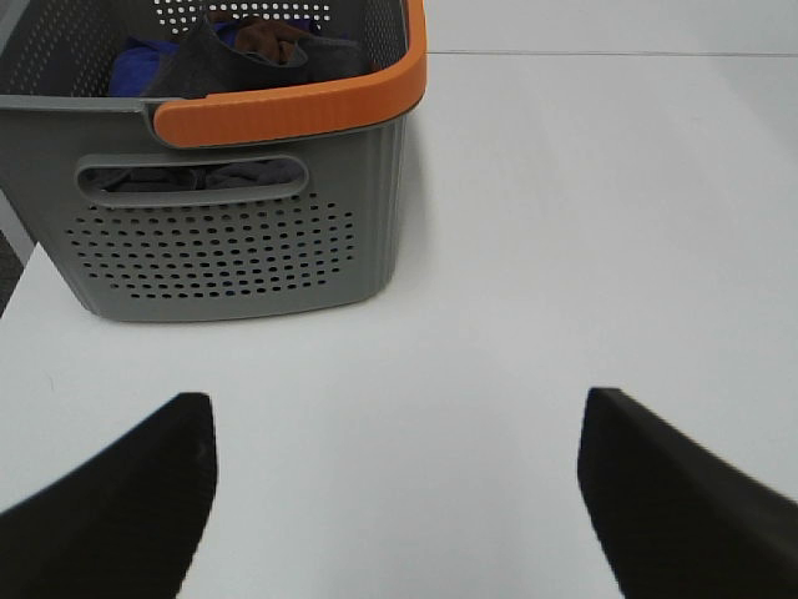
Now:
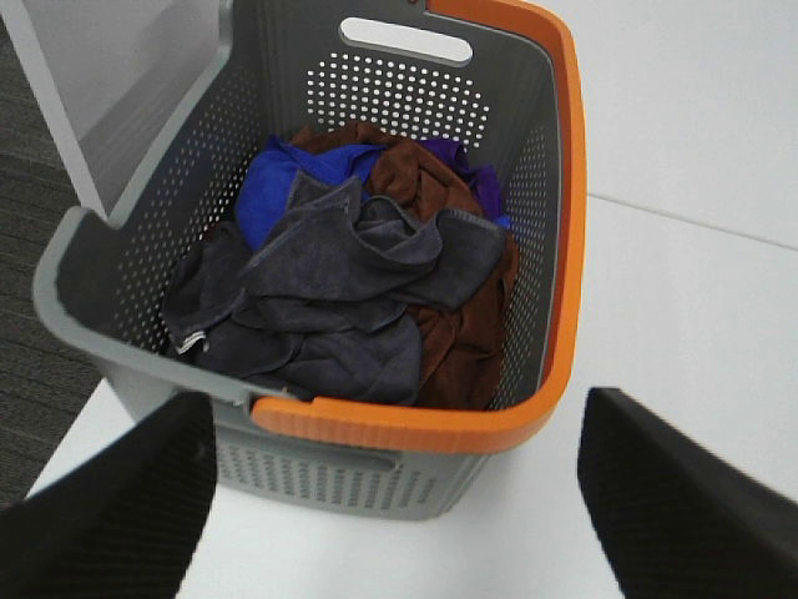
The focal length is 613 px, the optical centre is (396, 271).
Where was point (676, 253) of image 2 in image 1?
[527, 78]
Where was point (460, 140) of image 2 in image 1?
[311, 19]
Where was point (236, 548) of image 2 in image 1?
[191, 369]
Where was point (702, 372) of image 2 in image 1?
[571, 151]
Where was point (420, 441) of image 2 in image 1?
[313, 114]
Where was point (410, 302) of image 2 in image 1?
hidden
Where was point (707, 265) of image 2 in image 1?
[554, 80]
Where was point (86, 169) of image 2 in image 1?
out of view
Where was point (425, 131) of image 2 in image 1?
[276, 17]
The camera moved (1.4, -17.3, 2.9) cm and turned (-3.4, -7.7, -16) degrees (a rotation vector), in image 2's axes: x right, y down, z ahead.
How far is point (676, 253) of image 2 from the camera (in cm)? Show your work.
Match in image 1: (527, 78)
Lens distortion: small
Corrected for the turn = (527, 78) rotated by (3.4, 7.7, 16) degrees = (676, 87)
Shift in y = 87 − 253 = -166 px
Pixels from centre = 87 − 271 = -184 px
Depth = (focal length × move down − pixels from centre × move ahead) / shift = (613 × (-17.3) − (-184) × 2.9) / (-166) = (-10604.9 − (-533.6)) / (-166) = -10071.3 / (-166) = 60.7 cm
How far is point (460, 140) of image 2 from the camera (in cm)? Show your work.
Match in image 1: (311, 19)
Lens distortion: small
Corrected for the turn = (311, 19) rotated by (3.4, 7.7, 16) degrees = (471, -26)
Shift in y = -26 − 140 = -166 px
Pixels from centre = -26 − 271 = -297 px
Depth = (focal length × move down − pixels from centre × move ahead) / shift = (613 × (-17.3) − (-297) × 2.9) / (-166) = (-10604.9 − (-861.3)) / (-166) = -9743.6 / (-166) = 58.7 cm
